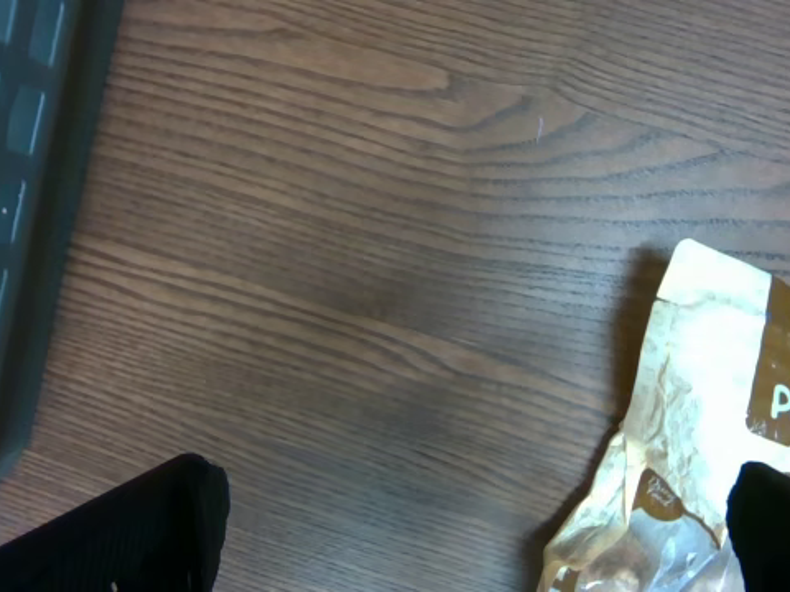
- gripper-frame offset to the dark grid (centimetres)? Answer in JSON. Count left and up and forward as positive.
- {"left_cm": 17.7, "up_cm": 2.8, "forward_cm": 13.2}
- What's the forward offset of the packet from the fingertips along the tool axis (centimetres)? Answer in JSON.
- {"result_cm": 9.8}
- Where's the packet relative to the claw, left or right? Answer in JSON.
- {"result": "right"}
